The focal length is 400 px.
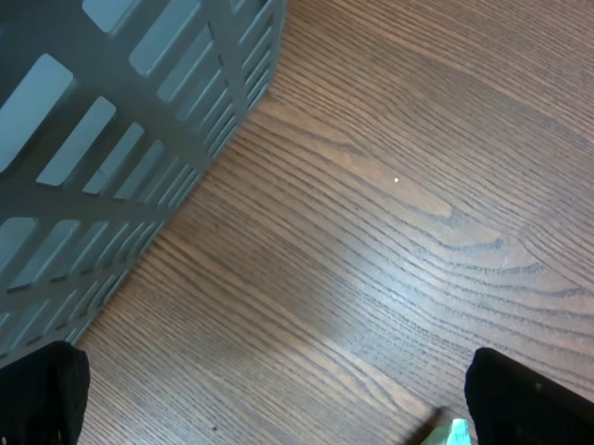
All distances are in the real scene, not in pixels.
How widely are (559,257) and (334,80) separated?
0.198 meters

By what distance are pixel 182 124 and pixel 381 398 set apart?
0.728 feet

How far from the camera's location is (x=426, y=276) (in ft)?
0.926

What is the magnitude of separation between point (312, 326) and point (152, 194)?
0.471 ft

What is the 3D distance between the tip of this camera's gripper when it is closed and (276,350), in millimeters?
192

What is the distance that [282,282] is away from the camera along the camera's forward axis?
0.282 meters

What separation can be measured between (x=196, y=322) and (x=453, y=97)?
24.2cm

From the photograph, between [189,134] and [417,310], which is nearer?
[189,134]

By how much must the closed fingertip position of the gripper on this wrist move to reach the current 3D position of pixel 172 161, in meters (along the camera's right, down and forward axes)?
(-0.055, -0.065, 0.103)

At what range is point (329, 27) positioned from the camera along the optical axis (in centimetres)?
29.3

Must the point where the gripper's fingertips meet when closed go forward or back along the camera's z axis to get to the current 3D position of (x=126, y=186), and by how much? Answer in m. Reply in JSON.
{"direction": "forward", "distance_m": 0.069}

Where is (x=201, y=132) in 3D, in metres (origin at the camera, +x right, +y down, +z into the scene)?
(-0.050, -0.047, 0.207)

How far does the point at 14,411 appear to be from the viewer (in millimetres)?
70

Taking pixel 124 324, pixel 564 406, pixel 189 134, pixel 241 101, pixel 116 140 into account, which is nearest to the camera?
pixel 564 406

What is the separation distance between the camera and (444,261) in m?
0.283

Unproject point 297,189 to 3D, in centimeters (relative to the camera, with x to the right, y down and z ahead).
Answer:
(0.0, -2.3, 28.6)

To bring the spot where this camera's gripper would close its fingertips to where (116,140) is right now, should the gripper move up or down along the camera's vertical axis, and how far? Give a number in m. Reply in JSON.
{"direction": "up", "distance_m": 0.061}

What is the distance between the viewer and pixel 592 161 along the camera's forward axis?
0.944 feet

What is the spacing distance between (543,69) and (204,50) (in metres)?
0.258

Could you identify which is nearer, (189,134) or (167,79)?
(167,79)

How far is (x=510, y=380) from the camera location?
0.267 ft

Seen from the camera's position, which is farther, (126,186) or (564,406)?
(126,186)

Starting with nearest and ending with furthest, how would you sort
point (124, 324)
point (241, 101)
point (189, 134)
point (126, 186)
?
point (126, 186) → point (189, 134) → point (241, 101) → point (124, 324)

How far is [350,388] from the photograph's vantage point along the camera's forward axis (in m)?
0.277

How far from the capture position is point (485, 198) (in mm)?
286

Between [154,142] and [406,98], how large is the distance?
7.73 inches

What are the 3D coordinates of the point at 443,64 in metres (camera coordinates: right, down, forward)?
(0.104, -0.112, 0.292)
